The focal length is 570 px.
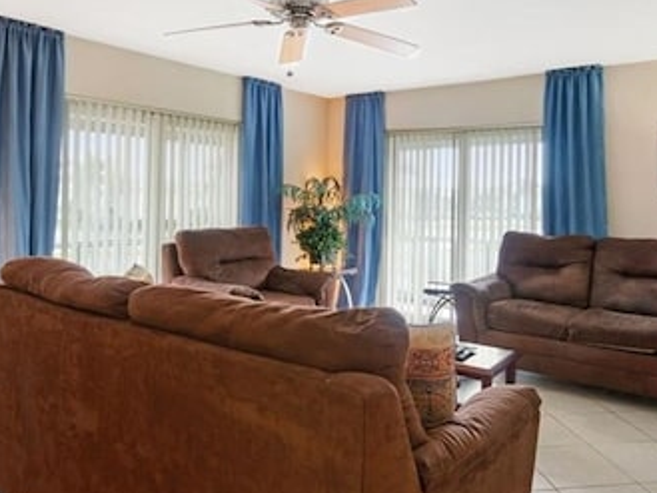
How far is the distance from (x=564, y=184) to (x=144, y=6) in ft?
11.8

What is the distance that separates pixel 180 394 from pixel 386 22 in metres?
2.82

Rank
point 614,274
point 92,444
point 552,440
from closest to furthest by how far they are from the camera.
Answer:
point 92,444, point 552,440, point 614,274

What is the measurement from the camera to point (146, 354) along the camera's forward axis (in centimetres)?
171

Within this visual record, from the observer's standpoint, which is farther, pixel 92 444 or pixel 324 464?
pixel 92 444

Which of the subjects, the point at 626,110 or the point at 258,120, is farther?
the point at 258,120

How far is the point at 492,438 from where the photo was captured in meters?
1.71

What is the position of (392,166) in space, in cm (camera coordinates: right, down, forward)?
(72, -89, 623)

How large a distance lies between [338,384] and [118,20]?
336 centimetres

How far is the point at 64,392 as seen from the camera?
2038mm

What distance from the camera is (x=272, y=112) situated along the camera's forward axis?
227 inches

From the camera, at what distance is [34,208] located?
3.97 meters

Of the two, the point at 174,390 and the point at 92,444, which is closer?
the point at 174,390

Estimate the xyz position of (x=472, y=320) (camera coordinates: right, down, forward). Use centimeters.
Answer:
(110, 54, 433)

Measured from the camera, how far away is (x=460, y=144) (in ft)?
18.8

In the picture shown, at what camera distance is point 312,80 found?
18.3 feet

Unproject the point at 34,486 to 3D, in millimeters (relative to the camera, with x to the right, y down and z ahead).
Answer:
(-1058, 860, 2248)

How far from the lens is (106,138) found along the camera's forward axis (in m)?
4.54

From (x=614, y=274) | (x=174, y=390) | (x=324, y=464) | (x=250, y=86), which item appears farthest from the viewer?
(x=250, y=86)

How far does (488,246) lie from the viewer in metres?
5.62

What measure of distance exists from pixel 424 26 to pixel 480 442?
2838mm

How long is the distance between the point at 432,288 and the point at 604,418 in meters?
2.16

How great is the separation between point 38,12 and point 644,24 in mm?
3874
